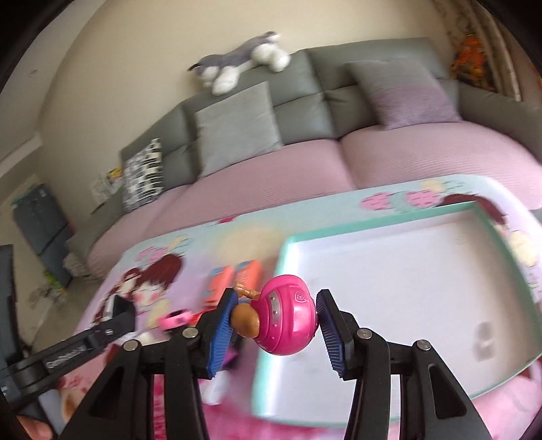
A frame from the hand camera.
| camera range to point (302, 94) | 82.6 centimeters. |
| point (152, 226) depth | 70.4 centimeters. |
| estimated depth of point (154, 197) | 104.1 centimeters. |
| spatial distance point (152, 226) to point (373, 124) | 99.9 centimeters. |
